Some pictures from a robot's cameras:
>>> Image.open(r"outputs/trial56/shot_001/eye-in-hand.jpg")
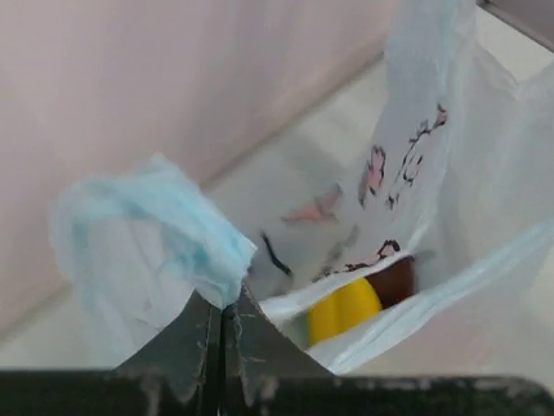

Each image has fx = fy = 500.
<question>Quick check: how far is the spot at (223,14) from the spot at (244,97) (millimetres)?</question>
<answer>about 118 mm</answer>
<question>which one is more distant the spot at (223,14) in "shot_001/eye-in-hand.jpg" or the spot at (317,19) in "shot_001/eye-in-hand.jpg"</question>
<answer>the spot at (317,19) in "shot_001/eye-in-hand.jpg"</answer>
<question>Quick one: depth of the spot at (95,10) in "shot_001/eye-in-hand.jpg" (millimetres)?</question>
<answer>about 319 mm</answer>
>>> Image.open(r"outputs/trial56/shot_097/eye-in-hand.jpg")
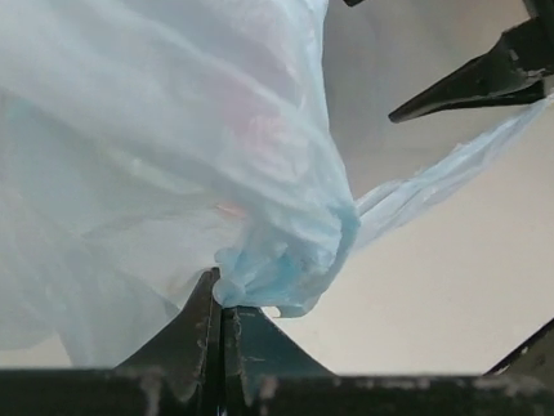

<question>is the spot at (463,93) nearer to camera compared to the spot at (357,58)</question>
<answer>yep</answer>
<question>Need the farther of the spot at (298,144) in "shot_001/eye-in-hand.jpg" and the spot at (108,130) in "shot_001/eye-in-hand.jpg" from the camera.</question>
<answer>the spot at (298,144) in "shot_001/eye-in-hand.jpg"</answer>
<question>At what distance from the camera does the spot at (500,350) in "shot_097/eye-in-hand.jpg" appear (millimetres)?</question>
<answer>about 371 mm</answer>
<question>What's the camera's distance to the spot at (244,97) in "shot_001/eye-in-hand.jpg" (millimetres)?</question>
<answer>about 524 mm</answer>
